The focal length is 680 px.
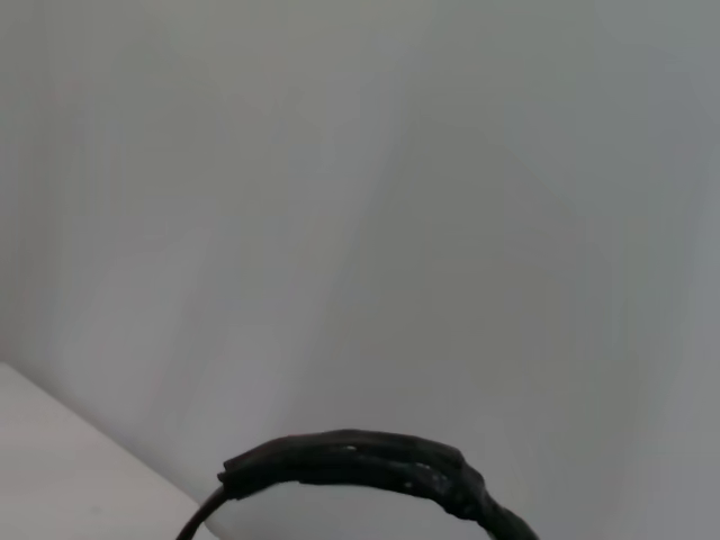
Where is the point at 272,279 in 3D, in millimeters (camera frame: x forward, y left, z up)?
(584, 81, -7)

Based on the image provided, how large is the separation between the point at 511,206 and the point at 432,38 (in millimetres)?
156

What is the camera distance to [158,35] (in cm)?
72.6

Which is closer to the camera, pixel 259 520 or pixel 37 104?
pixel 259 520

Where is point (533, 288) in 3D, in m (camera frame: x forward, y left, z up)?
(0.447, -0.109, -0.011)

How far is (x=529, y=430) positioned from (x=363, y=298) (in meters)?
0.160

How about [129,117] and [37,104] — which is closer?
[129,117]

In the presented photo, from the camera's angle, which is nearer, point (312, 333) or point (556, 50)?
point (556, 50)

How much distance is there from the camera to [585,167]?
441 millimetres

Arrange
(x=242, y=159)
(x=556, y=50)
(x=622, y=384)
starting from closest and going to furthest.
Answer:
(x=622, y=384) < (x=556, y=50) < (x=242, y=159)

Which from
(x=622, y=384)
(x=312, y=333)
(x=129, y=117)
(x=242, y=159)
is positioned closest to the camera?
(x=622, y=384)

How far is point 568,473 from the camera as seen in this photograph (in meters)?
0.417

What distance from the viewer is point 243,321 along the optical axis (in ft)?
1.957

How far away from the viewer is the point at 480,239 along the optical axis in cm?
47.5

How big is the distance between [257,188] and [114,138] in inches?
9.10

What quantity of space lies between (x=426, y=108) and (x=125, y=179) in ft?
1.194

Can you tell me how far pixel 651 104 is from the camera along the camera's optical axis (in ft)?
1.392

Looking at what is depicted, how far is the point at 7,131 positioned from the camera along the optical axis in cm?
88.6

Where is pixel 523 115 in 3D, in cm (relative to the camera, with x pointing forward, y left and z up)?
(47.3, -10.8, 10.8)

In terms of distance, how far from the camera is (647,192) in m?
0.416

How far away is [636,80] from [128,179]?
50.9 cm

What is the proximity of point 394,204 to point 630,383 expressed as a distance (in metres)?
0.214

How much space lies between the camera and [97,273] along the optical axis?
0.728 metres
